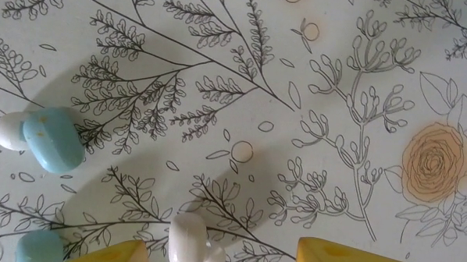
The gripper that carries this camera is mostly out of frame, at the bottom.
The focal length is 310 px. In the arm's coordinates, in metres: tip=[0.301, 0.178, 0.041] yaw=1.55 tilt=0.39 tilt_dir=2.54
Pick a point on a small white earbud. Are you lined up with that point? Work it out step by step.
Small white earbud: pixel (187, 241)
Going straight down, the gripper lands at: (210, 228)
Gap right in the image ~ -0.008 m
Gap up in the image ~ -0.002 m
Image right, in the arm's axes = (cos(yaw), sin(yaw)) = (cos(1.55), sin(1.55)) = (0.021, 1.000)
Image up, in the arm's axes = (-sin(yaw), cos(yaw)) = (-1.000, 0.021)
Move = gap right * image right + gap up * image up = -0.008 * (0.021, 1.000) + (-0.002) * (-1.000, 0.021) = (0.002, -0.008) m
Target = tip + move = (0.301, 0.178) + (0.002, -0.008) = (0.303, 0.170) m
Length of the move = sqrt(0.002**2 + (-0.008)**2) = 0.008 m
Lined up (within 0.02 m)? 0.008 < 0.02, so yes
